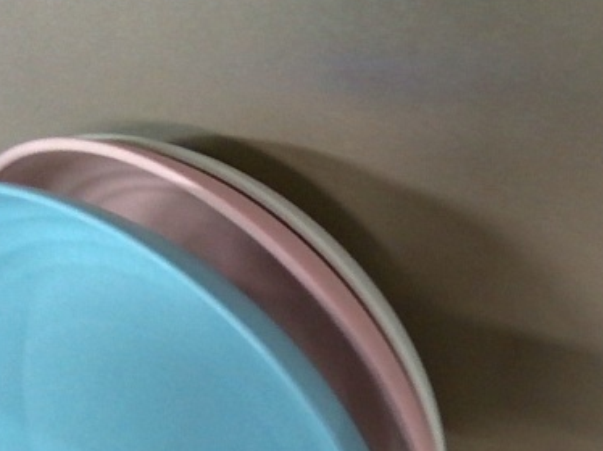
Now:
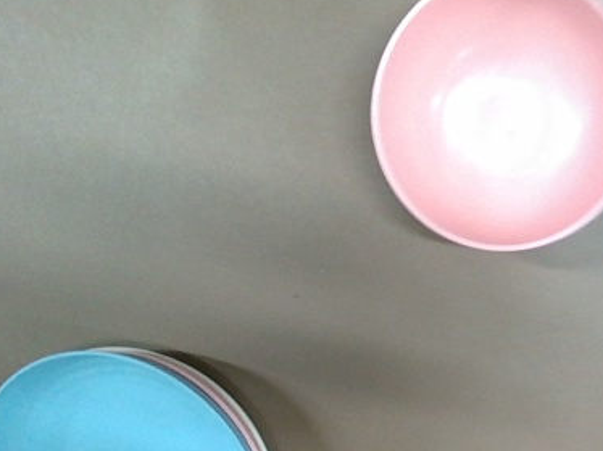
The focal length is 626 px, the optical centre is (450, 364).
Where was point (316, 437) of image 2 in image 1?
[509, 322]
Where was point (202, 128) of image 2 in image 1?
out of view
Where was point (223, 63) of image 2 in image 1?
out of view
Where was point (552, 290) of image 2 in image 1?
out of view
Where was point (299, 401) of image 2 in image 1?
[467, 246]
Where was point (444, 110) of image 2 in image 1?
out of view
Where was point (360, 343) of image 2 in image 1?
out of view
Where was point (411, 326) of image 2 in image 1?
out of view
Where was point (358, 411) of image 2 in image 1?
out of view
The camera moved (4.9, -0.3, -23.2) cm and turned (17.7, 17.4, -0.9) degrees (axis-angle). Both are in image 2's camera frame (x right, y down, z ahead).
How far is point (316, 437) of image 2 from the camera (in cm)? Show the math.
Same point in image 1: (509, 322)
Lens distortion: small
Corrected for the turn = (509, 322) rotated by (-17.7, -17.4, 0.9) degrees = (313, 520)
Parallax in y = 520 - 437 = 83 px
Pixels from centre = 520 - 364 = 156 px
Depth = (focal length * move down - pixels from centre * move ahead) / parallax = (626 * (-0.3) - 156 * (-23.2)) / 83 = (-187.8 - (-3619.2)) / 83 = 3431.4 / 83 = 41.3 cm
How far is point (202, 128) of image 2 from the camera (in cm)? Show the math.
Same point in image 1: out of view, so can't triangulate
Estimated depth ~ 38.2 cm
